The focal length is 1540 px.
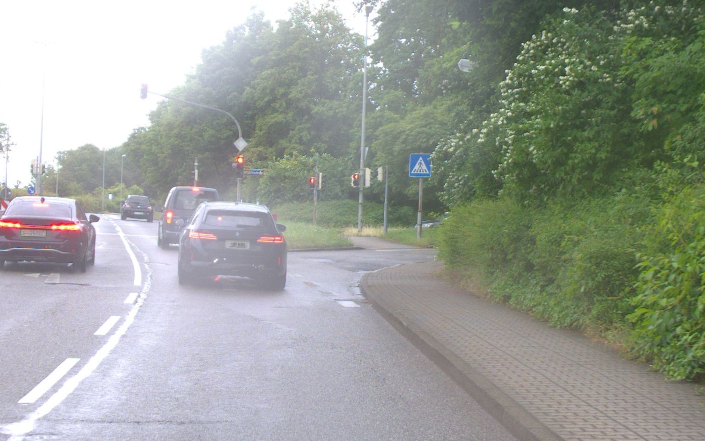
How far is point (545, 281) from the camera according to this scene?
69.8 feet

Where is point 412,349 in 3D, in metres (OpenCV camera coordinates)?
(0.63, 1.35, 16.22)

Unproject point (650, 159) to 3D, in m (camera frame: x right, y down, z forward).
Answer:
(3.98, -0.81, 20.54)

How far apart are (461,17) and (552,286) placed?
772 centimetres

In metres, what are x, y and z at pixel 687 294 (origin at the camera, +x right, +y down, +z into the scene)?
(2.82, 0.62, 12.96)

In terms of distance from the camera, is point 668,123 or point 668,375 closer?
point 668,375

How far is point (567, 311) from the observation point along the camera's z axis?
18116mm

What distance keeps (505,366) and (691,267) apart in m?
1.96

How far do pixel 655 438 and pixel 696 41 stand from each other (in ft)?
41.8

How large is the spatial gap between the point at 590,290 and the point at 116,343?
5.16m

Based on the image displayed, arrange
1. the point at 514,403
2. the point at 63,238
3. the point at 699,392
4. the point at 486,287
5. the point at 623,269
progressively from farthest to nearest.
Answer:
the point at 63,238 → the point at 486,287 → the point at 623,269 → the point at 699,392 → the point at 514,403

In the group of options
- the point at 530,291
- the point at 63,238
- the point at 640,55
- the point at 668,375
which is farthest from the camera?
the point at 63,238

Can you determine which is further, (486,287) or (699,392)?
(486,287)

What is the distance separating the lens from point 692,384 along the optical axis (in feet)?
39.4

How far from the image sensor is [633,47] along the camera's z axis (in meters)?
21.5

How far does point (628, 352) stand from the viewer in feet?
48.0

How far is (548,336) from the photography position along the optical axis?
1685cm

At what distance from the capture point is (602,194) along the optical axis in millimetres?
20710

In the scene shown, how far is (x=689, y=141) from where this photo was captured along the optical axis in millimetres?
19186

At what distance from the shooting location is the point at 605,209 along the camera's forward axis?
19623mm

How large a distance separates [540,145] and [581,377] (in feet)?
30.9

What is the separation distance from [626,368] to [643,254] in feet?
9.41

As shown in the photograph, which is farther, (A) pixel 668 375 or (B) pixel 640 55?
(B) pixel 640 55
